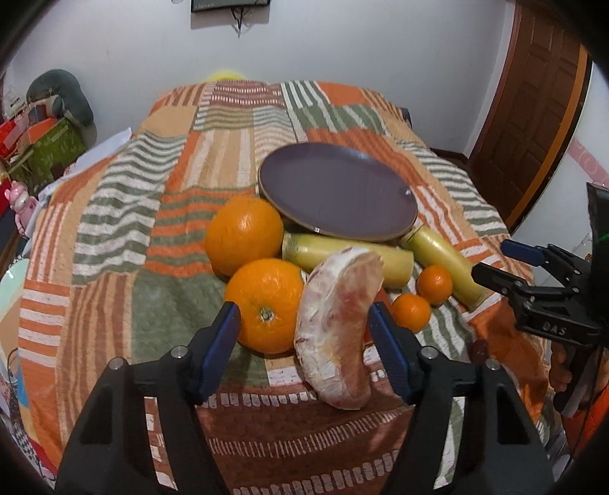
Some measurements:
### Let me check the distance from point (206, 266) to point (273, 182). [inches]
approx. 4.6 in

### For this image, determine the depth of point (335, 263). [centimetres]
approx. 12.1 cm

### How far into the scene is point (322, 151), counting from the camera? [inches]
approx. 12.6 in

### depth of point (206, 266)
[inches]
approx. 7.5 in

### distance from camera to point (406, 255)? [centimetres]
approx. 18.8 cm

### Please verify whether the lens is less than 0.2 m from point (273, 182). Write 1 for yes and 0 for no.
0

